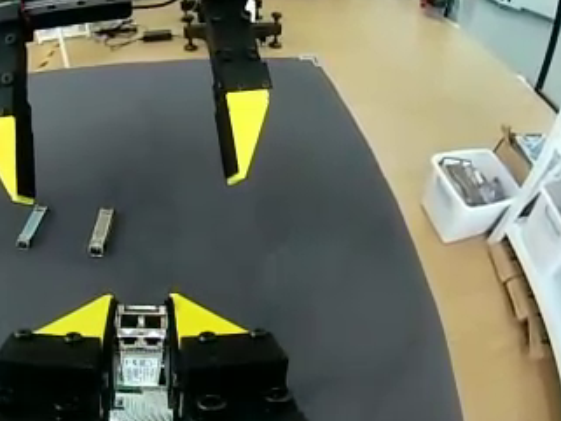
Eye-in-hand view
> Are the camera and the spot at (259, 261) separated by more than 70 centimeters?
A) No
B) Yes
A
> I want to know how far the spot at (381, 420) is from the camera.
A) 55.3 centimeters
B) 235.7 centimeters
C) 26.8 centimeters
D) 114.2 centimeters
C
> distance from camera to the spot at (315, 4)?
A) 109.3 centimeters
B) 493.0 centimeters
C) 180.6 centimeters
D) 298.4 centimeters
D
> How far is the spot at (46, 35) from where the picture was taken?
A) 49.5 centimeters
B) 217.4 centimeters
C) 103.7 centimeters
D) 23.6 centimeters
B
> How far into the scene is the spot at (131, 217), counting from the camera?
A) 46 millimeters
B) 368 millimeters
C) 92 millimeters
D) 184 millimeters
B
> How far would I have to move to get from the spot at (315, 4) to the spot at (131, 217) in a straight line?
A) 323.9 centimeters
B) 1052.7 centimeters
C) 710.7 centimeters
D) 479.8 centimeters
A
